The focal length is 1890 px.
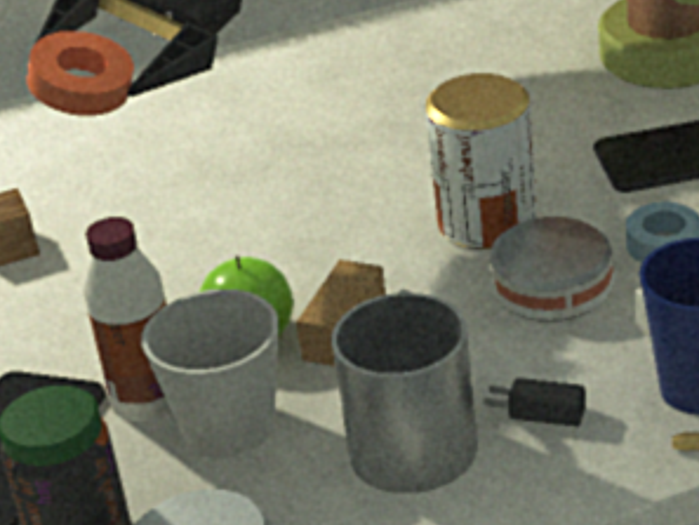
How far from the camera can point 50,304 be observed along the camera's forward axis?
1382 millimetres

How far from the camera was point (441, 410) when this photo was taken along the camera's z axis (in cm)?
114.7

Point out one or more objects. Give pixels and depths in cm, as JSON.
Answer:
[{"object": "cube", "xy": [3, 229], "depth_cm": 141.2}, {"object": "bottle", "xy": [123, 316], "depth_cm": 121.5}]

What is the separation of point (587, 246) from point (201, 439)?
299 mm

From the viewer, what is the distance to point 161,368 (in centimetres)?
118.2

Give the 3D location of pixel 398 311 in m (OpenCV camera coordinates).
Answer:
(0.031, 0.031, 1.195)

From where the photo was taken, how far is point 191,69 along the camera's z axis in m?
1.29

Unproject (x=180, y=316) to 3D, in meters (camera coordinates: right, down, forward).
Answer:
(-0.107, 0.035, 1.236)

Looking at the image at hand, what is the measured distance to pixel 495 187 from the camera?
52.82 inches

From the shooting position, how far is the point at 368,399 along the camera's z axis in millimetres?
1141

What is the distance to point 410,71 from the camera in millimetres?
1595

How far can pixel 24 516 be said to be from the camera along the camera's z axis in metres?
1.14
